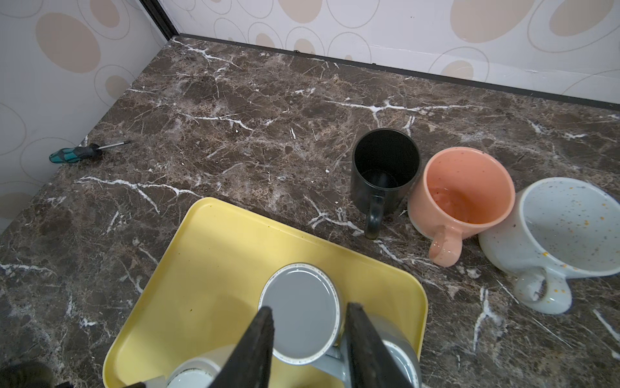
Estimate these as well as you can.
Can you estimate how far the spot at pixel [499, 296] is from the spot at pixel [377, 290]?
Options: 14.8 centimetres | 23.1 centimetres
14.8 centimetres
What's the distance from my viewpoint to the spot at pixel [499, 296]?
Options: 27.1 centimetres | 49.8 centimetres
27.1 centimetres
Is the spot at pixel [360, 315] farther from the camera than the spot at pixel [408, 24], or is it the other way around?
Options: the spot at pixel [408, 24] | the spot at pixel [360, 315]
the spot at pixel [408, 24]
